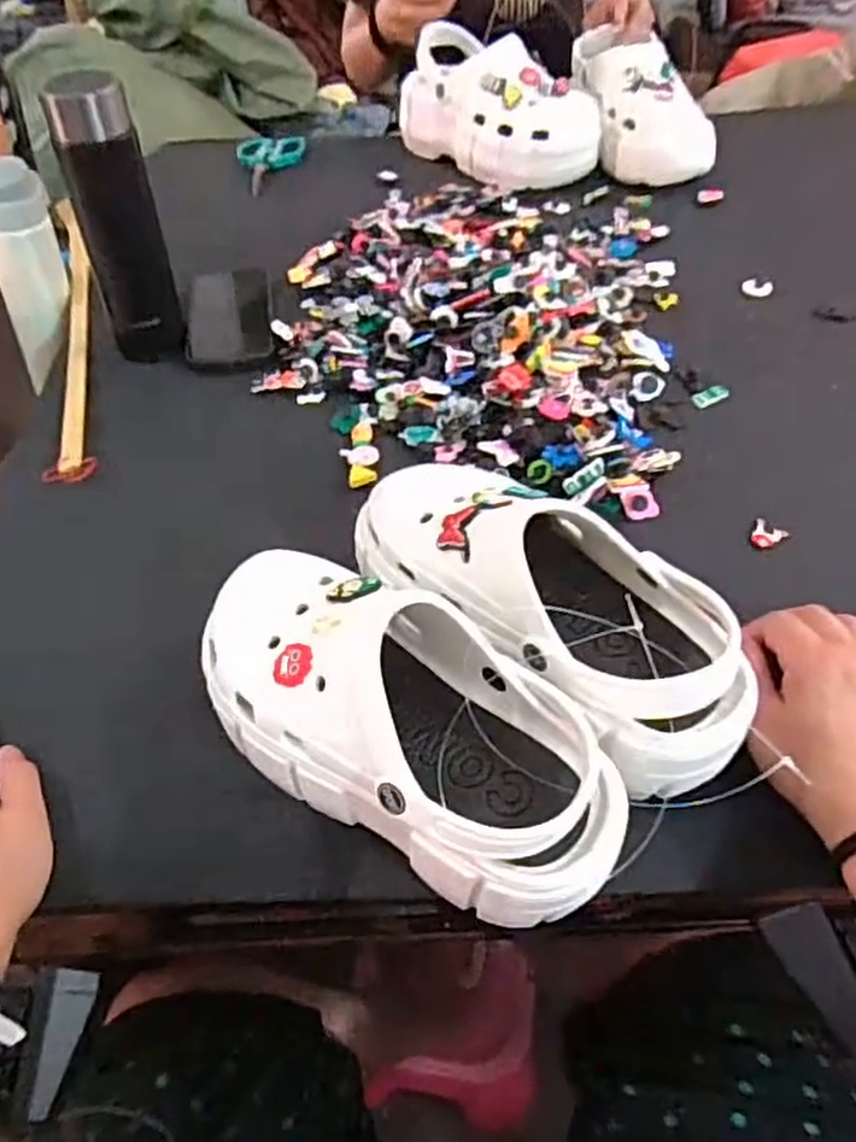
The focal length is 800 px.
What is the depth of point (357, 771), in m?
0.36
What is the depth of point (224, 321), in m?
0.77
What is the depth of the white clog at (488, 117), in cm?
90.7
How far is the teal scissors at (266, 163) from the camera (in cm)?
97.8
